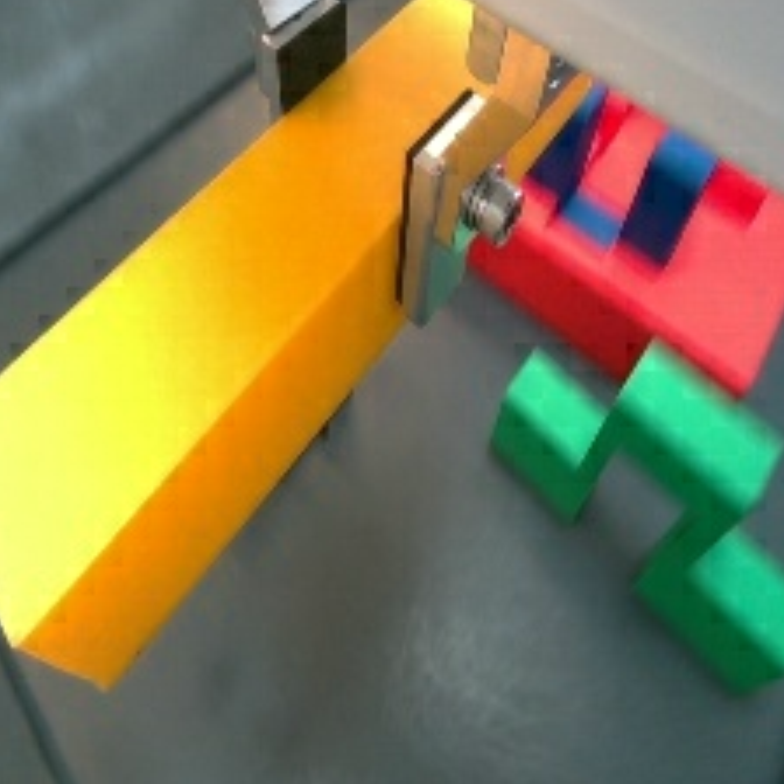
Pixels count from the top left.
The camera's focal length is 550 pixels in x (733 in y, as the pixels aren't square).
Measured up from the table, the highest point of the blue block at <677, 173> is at 10.9 centimetres.
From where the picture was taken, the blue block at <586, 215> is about 37.8 centimetres away.
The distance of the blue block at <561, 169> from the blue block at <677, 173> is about 6.9 centimetres.
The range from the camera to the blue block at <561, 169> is 35.5 centimetres.
